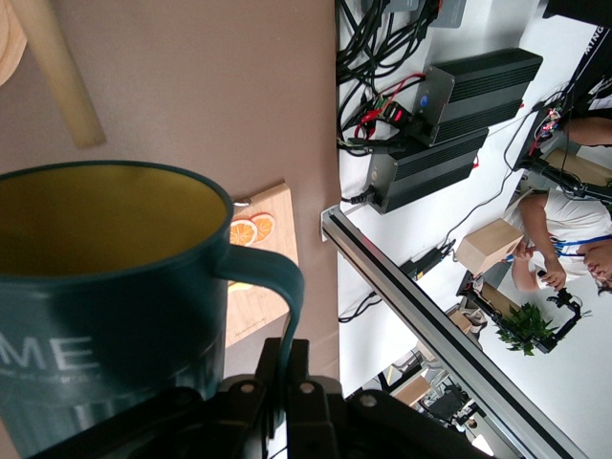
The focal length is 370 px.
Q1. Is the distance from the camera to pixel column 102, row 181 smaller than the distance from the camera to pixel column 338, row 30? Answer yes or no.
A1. yes

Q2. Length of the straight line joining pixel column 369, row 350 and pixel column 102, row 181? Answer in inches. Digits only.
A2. 52.4

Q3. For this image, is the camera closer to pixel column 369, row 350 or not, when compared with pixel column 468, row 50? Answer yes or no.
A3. no

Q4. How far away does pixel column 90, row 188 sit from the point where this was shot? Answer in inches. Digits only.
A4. 6.0

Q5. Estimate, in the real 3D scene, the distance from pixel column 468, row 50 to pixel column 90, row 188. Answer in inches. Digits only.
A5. 25.3

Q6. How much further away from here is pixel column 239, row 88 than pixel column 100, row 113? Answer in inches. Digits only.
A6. 2.5

